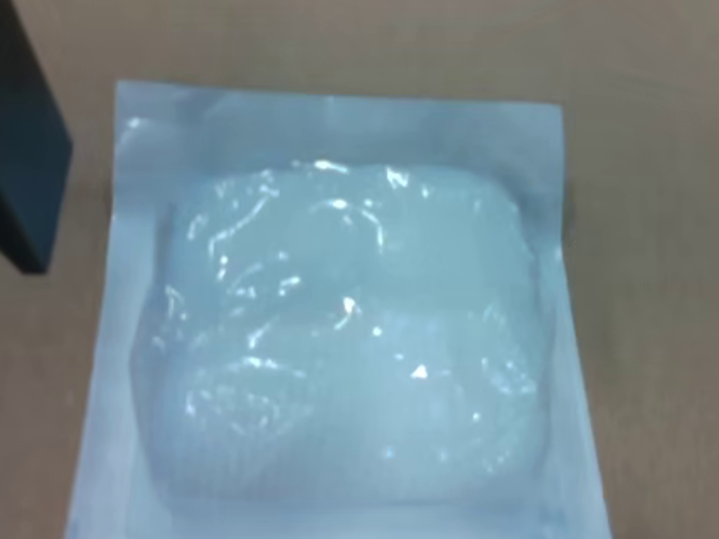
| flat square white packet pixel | (352,357) |
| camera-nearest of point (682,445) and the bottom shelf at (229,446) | No bottom shelf visible. |
